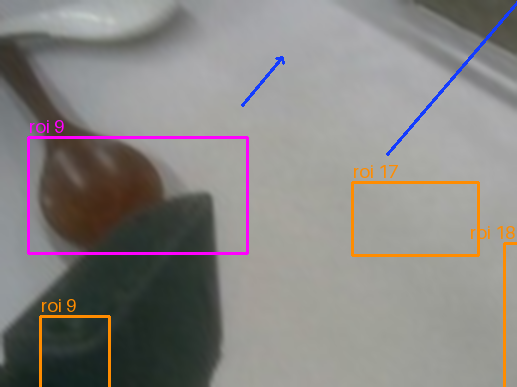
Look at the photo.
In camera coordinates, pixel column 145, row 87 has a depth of 328 millimetres.
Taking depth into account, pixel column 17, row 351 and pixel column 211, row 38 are 282 millimetres apart.
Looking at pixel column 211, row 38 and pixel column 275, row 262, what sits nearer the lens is pixel column 275, row 262.
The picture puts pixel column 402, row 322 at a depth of 230 millimetres.
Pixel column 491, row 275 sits 232 millimetres from the camera.
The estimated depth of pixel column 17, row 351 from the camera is 70 millimetres.
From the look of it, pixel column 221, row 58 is 329 millimetres from the camera.
